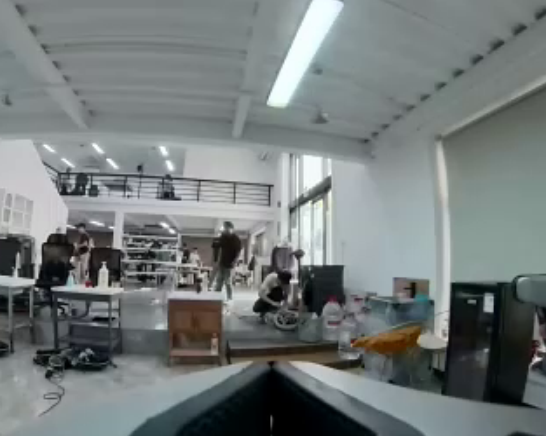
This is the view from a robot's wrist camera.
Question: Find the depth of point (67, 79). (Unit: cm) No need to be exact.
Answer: 206

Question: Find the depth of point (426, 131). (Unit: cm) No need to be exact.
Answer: 264

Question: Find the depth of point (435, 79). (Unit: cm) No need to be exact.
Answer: 218

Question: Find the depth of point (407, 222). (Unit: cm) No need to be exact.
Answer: 289

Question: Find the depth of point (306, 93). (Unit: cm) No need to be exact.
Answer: 261

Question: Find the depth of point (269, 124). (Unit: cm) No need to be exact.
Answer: 331

